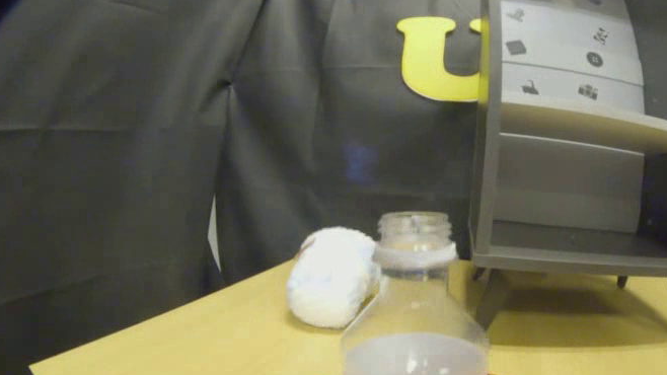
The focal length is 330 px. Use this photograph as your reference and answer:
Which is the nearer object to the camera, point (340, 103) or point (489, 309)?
point (489, 309)

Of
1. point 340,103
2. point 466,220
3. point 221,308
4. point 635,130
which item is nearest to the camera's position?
point 635,130

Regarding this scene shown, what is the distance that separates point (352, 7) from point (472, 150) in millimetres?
643

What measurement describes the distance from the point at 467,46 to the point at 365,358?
2.932 ft

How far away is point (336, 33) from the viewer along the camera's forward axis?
0.90 metres

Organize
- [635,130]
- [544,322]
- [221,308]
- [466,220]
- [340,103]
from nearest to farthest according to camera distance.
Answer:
[635,130] → [544,322] → [221,308] → [466,220] → [340,103]

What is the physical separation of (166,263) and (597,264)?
3.050 feet

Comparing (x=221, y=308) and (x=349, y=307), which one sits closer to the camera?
(x=349, y=307)

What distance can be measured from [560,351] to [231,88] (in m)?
1.11

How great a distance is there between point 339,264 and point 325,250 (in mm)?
35

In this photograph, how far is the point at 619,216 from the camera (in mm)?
444

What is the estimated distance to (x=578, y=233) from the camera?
1.417 feet

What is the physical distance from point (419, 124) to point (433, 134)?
0.159 feet

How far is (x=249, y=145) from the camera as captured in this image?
0.97m

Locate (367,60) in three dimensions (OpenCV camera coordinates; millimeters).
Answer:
(78, -412, 858)

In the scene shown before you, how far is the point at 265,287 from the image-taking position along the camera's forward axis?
1.862ft

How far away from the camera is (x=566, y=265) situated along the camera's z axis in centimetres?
28.2

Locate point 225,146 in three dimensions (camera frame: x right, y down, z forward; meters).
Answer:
(-0.347, -0.151, 0.991)

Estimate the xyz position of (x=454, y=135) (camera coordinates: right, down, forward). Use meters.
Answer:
(0.298, -0.155, 0.767)

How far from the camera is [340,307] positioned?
39.4 cm

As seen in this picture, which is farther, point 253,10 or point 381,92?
point 253,10

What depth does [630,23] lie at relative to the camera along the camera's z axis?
42.7 cm

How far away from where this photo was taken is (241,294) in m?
0.53
